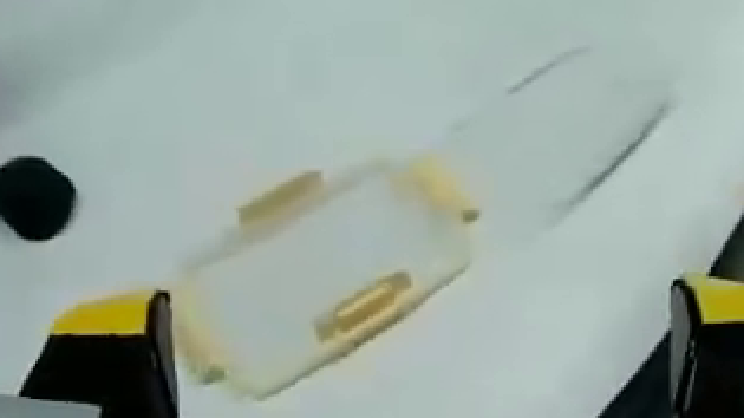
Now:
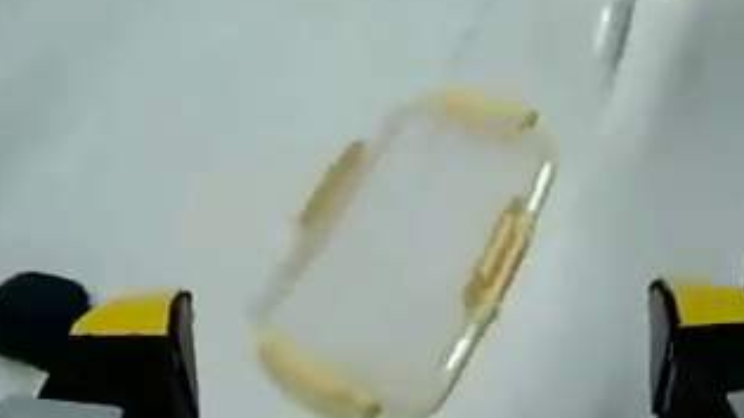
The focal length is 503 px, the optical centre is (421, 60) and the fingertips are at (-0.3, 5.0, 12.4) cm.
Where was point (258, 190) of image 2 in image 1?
[236, 177]
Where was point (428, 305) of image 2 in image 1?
[293, 321]
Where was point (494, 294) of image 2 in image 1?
[350, 337]
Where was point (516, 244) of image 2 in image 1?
[388, 309]
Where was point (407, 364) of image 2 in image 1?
[263, 356]
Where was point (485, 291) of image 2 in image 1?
[339, 331]
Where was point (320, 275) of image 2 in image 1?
[242, 262]
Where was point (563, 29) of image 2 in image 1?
[548, 153]
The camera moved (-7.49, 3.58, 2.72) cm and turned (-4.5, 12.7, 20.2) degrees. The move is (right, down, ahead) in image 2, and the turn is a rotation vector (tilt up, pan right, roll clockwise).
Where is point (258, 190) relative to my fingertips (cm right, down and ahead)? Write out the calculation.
Same point in image 1: (236, 177)
Lens distortion: noticeable, but triangulation still works here
Without the rotation = (236, 177) rotated by (4.5, -12.7, -20.2) degrees = (156, 228)
Parallax in x = 156 - 258 = -102 px
Pixels from centre = 156 - 421 = -265 px
Depth = (focal length × move right - pixels from centre × move ahead) / parallax = (503 × (-7.49) - (-265) × 2.72) / (-102) = (-3767.47 - (-720.8)) / (-102) = -3046.67 / (-102) = 29.9 cm
Right of the camera ≈ -10.3 cm
Down from the camera ≈ 8.2 cm
From the fingertips = (right, down, depth) - fingertips = (-10.3, 8.2, 29.9) - (-0.3, 5.0, 12.4) = (-10.0, 3.2, 17.5) cm
Between the fingers? no
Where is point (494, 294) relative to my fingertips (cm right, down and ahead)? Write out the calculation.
Same point in image 1: (350, 337)
Lens distortion: noticeable, but triangulation still works here
Without the rotation = (350, 337) rotated by (4.5, -12.7, -20.2) degrees = (334, 323)
Parallax in x = 334 - 494 = -160 px
Pixels from centre = 334 - 421 = -87 px
Depth = (focal length × move right - pixels from centre × move ahead) / parallax = (503 × (-7.49) - (-87) × 2.72) / (-160) = (-3767.47 - (-236.64)) / (-160) = -3530.83 / (-160) = 22.1 cm
Right of the camera ≈ 3.5 cm
Down from the camera ≈ 11.2 cm
From the fingertips = (right, down, depth) - fingertips = (3.5, 11.2, 22.1) - (-0.3, 5.0, 12.4) = (3.8, 6.2, 9.7) cm
Between the fingers? no
